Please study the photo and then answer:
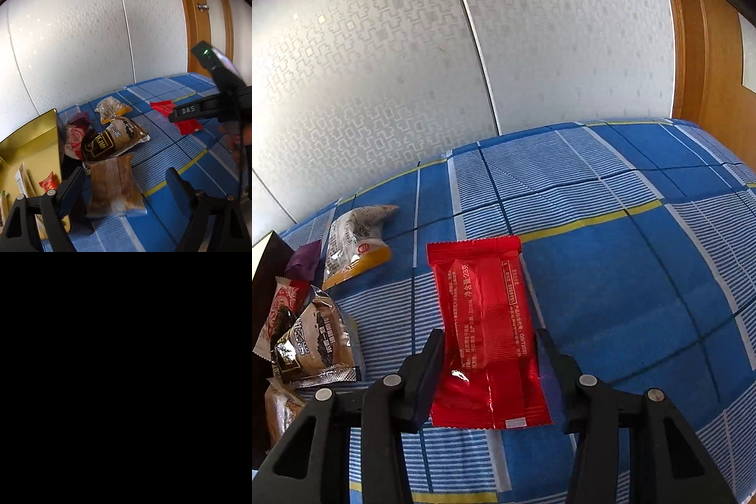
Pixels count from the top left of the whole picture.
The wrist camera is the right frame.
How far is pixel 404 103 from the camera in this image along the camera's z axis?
253mm

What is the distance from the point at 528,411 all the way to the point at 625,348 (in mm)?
63

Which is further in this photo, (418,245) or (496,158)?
(496,158)

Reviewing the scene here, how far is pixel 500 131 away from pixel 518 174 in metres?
0.15

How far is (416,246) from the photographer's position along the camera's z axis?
18.6cm

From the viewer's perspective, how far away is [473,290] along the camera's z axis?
0.13 m

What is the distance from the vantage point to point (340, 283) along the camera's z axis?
7.04 inches

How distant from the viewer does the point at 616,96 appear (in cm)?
30.4

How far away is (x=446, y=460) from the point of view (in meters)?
0.09

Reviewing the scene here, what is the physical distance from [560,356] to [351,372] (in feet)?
0.42

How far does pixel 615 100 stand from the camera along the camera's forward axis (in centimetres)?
31.1

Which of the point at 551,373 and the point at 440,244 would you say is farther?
the point at 440,244

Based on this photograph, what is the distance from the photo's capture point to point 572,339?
0.12 meters

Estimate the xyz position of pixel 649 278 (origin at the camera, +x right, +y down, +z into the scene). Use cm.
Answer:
(9.5, 1.5, 13.3)

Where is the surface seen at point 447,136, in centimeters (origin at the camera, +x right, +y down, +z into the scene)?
(-7.8, -16.9, 30.9)

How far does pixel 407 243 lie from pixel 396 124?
20.0cm

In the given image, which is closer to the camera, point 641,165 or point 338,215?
point 641,165

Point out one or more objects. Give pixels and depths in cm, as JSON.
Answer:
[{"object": "blue checked cloth", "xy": [630, 271], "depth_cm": 13.9}]
